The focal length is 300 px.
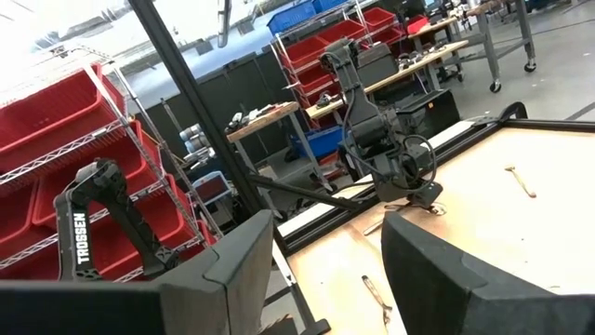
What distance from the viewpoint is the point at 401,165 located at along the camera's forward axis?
572 millimetres

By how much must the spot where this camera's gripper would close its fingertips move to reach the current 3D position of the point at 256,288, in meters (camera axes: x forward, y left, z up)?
(-0.029, 0.022, -0.013)

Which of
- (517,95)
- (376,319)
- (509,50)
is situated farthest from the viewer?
(509,50)

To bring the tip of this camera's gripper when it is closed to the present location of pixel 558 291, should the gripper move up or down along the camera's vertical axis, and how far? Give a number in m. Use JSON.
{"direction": "down", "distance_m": 0.144}

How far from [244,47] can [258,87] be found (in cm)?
63.1

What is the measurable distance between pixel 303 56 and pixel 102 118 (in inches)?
103.79

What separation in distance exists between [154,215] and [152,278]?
0.973 meters

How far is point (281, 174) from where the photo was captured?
3.126 metres

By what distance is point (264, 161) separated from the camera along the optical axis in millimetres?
3759

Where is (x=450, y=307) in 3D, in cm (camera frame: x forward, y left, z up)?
(6.5, -3.3, -3.0)

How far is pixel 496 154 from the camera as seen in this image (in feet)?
2.476

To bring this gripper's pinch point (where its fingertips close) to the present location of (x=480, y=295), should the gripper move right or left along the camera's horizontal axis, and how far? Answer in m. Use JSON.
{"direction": "right", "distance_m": 0.024}

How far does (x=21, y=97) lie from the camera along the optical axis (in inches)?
56.98

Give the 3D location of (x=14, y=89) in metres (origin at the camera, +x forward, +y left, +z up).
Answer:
(1.463, 1.388, 0.389)

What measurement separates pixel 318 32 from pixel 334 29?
0.193 m

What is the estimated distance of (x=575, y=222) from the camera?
47.6 centimetres

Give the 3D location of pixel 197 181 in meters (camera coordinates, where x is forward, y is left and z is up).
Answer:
(2.549, 0.847, -0.108)

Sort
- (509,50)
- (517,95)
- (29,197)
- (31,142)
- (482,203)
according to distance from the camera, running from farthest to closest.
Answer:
(509,50)
(517,95)
(29,197)
(31,142)
(482,203)

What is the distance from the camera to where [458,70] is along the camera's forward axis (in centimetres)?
428.3

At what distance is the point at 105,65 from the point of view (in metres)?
1.617

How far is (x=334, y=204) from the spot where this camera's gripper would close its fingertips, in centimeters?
67.8

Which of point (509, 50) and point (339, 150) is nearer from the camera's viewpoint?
point (339, 150)

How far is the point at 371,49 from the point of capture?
318.4cm

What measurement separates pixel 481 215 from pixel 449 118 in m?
2.333

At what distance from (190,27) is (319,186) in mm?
2919

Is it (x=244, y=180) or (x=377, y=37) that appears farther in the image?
(x=377, y=37)

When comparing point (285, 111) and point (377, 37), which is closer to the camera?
point (285, 111)
